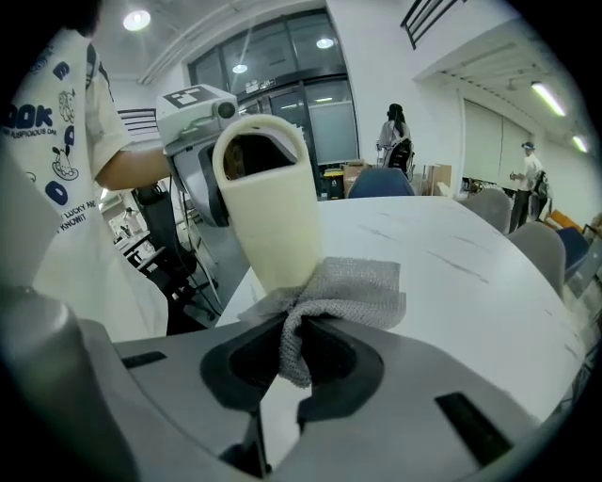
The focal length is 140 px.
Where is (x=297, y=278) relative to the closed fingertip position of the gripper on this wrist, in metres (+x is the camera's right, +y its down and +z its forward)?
(0.007, -0.025, 0.007)

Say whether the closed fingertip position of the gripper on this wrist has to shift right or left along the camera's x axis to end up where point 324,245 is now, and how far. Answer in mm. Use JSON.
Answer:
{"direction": "right", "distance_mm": 69}

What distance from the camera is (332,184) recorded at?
2.707m

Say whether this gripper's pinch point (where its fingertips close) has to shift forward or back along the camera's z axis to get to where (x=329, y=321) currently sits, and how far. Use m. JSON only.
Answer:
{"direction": "back", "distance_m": 0.023}

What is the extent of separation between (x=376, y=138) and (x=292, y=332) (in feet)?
10.370

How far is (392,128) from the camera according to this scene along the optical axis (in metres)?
1.293

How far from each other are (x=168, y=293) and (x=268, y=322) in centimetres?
113.7

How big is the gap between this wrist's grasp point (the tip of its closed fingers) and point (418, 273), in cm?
22.8

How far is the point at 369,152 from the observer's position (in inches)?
88.67

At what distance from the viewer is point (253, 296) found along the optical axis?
0.230 metres

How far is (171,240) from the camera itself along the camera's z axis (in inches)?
33.75

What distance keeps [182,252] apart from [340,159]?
3.113m

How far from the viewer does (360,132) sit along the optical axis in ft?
6.849

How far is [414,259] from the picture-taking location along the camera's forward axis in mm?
222

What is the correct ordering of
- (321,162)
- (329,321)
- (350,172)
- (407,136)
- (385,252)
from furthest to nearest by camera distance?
1. (321,162)
2. (350,172)
3. (407,136)
4. (385,252)
5. (329,321)

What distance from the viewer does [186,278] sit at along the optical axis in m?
0.930

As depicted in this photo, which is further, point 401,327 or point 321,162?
point 321,162

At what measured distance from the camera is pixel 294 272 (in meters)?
0.113

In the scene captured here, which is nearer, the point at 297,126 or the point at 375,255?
the point at 375,255

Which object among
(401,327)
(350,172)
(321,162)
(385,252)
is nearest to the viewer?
(401,327)

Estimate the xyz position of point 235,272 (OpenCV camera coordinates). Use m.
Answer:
(-0.710, 0.327, 1.527)

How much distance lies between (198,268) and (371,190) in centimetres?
196.8

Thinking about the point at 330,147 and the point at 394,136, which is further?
the point at 330,147

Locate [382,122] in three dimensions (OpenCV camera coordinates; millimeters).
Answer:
(1515, -2172, 1854)

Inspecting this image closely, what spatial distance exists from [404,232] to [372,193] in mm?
632

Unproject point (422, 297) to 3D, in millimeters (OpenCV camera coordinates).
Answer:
(182, 79, 159)

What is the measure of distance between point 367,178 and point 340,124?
2434mm
